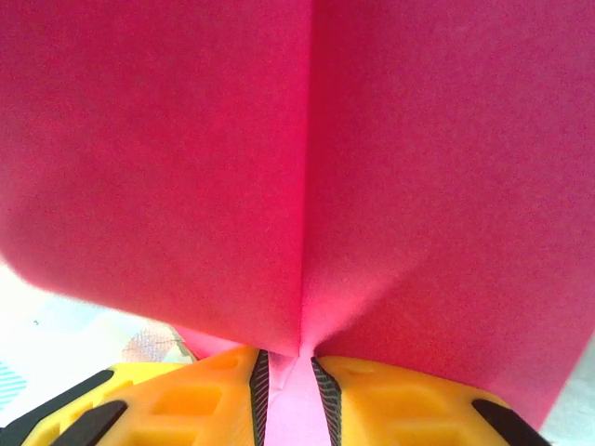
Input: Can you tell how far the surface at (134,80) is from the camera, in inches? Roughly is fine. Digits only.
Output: 2
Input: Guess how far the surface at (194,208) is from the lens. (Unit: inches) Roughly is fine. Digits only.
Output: 3
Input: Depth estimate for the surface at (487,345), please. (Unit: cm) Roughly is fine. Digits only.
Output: 7
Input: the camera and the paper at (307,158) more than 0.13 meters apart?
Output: no
